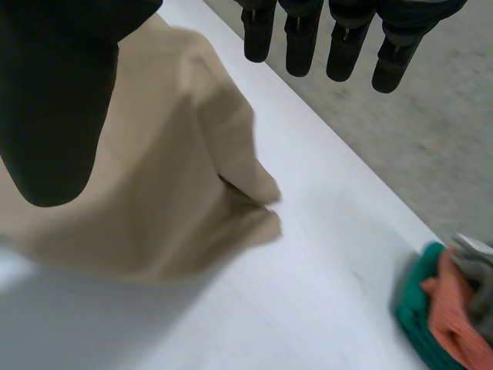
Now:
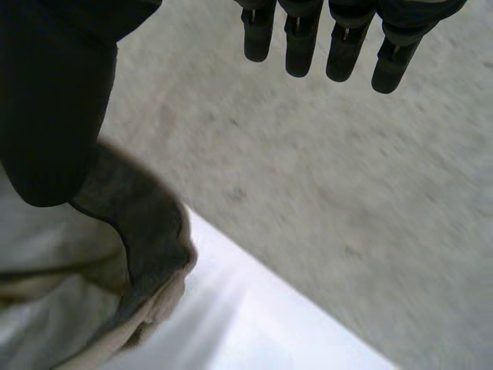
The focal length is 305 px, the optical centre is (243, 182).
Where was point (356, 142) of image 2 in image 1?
[453, 61]
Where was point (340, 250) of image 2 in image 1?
[415, 147]
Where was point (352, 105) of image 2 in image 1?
[460, 26]
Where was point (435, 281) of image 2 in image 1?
[487, 181]
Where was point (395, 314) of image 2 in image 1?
[445, 200]
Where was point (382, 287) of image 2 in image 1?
[441, 179]
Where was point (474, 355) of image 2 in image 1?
out of view
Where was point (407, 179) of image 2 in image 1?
[490, 97]
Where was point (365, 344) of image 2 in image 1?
[415, 215]
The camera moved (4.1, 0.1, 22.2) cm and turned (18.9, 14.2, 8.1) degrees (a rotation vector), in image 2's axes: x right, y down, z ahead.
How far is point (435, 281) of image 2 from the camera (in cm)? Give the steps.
In image 1: (487, 181)
Lens distortion: small
Corrected for the turn = (487, 181) rotated by (-18.9, -14.2, -8.1) degrees = (392, 251)
Shift in x = 392 - 435 = -43 px
Pixels from centre = 392 - 243 = 149 px
Depth = (focal length × move right - pixels from centre × move ahead) / shift = (305 × 4.1 - 149 × 22.2) / (-43) = (1250.5 - 3307.8) / (-43) = -2057.3 / (-43) = 47.8 cm
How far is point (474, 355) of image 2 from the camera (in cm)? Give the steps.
In image 1: out of view, so can't triangulate
Depth by eye ≈ 48.6 cm
